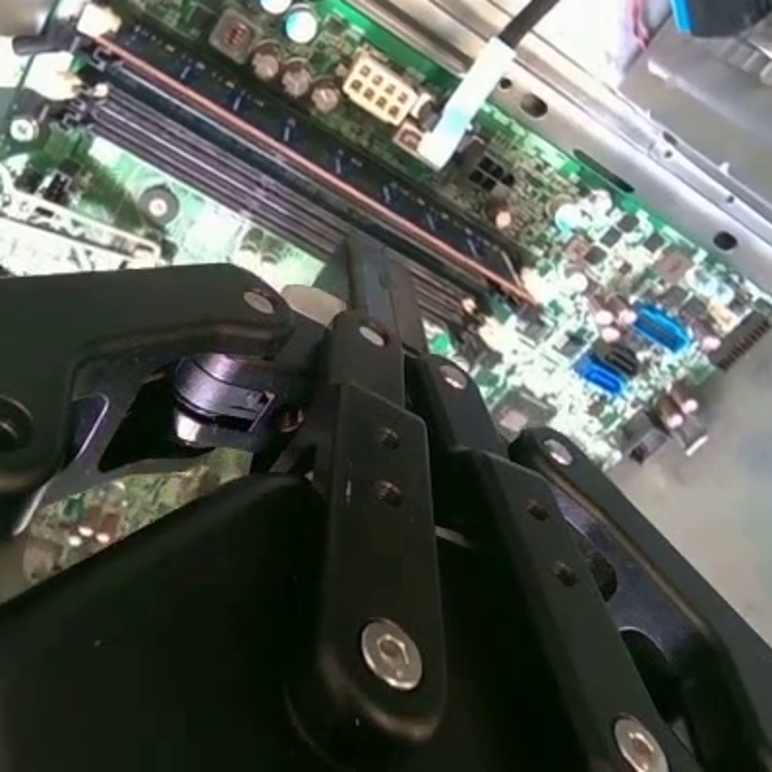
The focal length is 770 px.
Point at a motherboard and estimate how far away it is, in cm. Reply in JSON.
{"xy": [221, 115], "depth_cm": 19.0}
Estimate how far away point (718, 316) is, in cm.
25.7
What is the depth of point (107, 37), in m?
0.185
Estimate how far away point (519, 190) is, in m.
0.235
